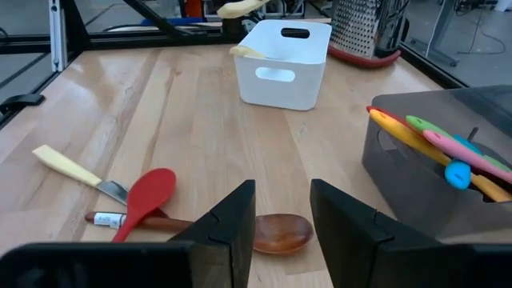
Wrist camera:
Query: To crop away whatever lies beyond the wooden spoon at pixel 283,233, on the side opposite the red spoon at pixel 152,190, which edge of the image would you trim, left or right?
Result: right
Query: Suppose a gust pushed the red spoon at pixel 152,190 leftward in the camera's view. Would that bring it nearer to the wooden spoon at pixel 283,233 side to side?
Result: no
